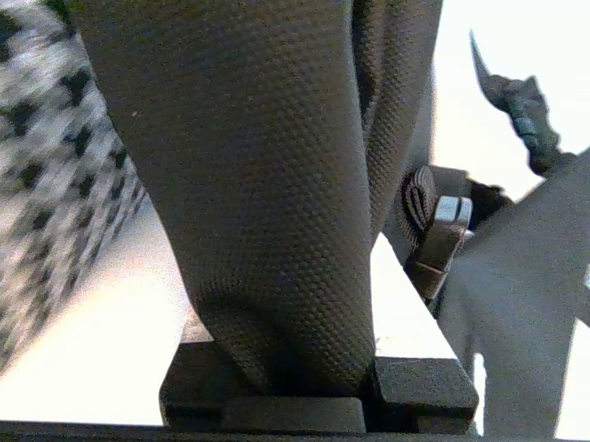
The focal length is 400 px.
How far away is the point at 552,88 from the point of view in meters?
0.44

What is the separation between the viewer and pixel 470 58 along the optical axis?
1.408 ft

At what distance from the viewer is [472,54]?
1.403ft

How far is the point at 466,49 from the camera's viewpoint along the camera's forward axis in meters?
0.42
